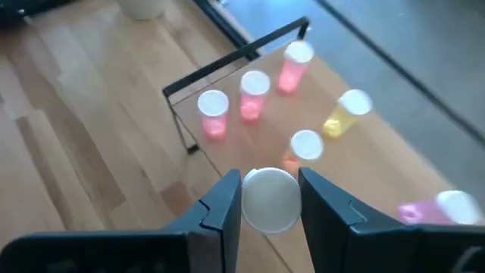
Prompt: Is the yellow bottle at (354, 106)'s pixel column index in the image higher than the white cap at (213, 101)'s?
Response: yes

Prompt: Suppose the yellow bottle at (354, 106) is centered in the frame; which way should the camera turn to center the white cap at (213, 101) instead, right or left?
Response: left

